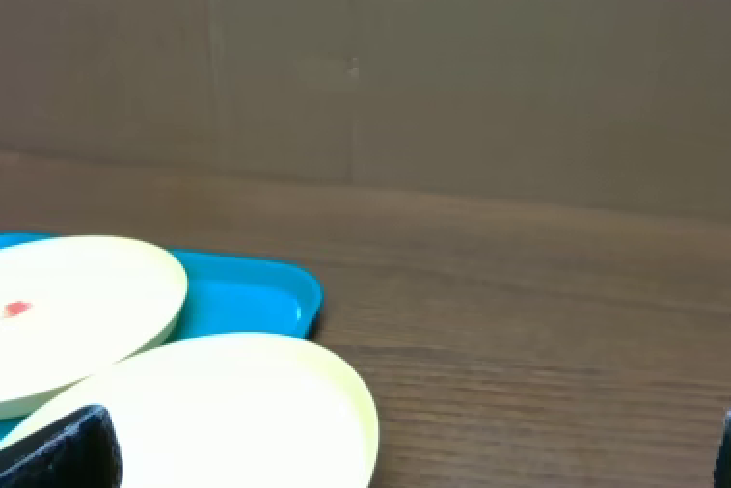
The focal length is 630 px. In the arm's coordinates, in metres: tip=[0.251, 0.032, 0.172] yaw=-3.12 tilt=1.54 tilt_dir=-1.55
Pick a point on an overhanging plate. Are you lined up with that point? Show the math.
Overhanging plate: pixel (230, 434)
Going straight down, the gripper lands: below the picture
Offset right in the picture ≈ -0.091 m
Offset up in the picture ≈ 0.173 m
Picture right, in the arm's axes = (cos(yaw), sin(yaw)) = (cos(-3.12), sin(-3.12)) = (-1.000, -0.022)
Picture up, in the arm's axes = (-sin(yaw), cos(yaw)) = (0.022, -1.000)
Move = offset right × picture right + offset up × picture up = -0.091 × (-1.000, -0.022) + 0.173 × (0.022, -1.000) = (0.095, -0.171) m
New position = tip + move = (0.251, 0.032) + (0.095, -0.171) = (0.346, -0.139) m
Distance to move = √(0.095² + (-0.171)²) = 0.196 m
Lined up (within 0.02 m)? 0.196 ≥ 0.02, so no
